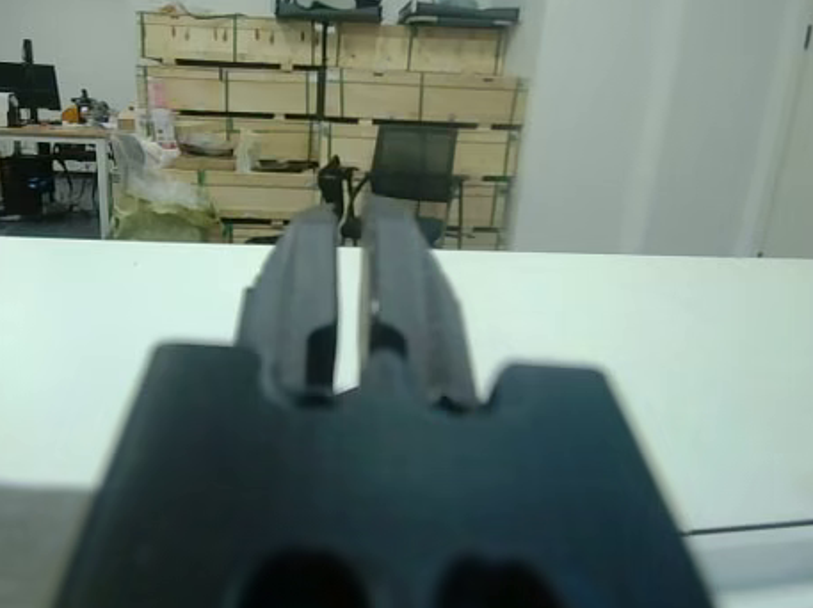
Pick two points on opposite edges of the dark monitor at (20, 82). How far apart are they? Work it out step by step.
Physical size ≈ 28.4 cm
Endpoints: (19, 105), (21, 63)
Size in pixels = √((21 - 19)² + (105 - 63)²) = 42 px
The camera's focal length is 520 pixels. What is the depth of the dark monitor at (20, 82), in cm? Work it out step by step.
Distance from the camera = focal length × physical size / size in pixels = 520 × 28.4 / 42 = 351.6 cm
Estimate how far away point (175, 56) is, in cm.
297.8
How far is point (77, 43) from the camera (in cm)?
416.9
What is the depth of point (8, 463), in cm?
27.2
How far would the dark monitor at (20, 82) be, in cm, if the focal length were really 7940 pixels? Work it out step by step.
Distance from the camera = focal length × physical size / size in pixels = 7940 × 28.4 / 42 = 5369.0 cm
